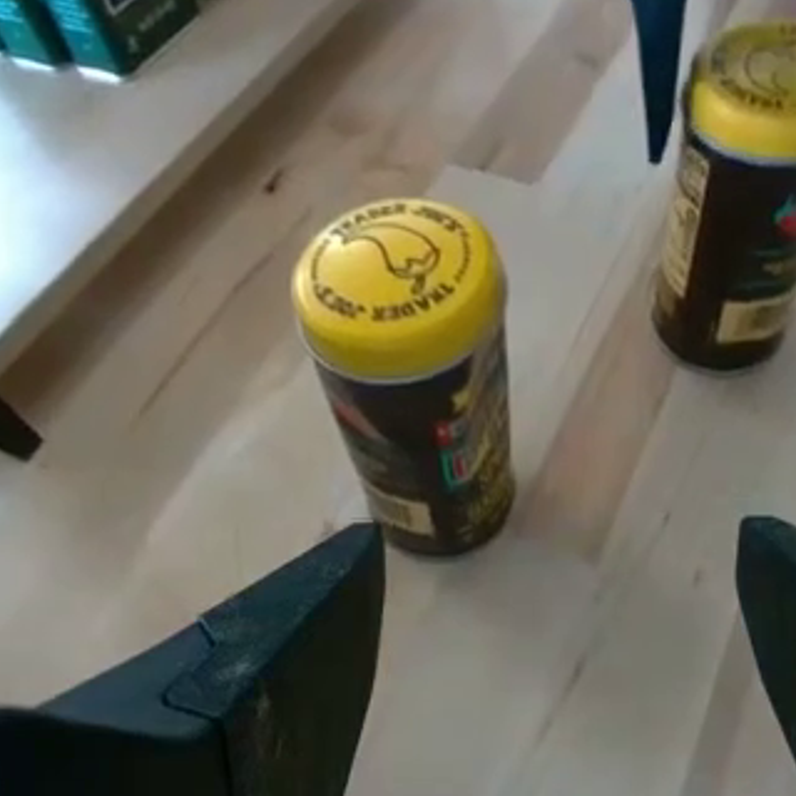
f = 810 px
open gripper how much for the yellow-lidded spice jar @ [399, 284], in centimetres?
4.4 centimetres
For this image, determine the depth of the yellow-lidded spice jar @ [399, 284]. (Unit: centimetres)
17.7 centimetres
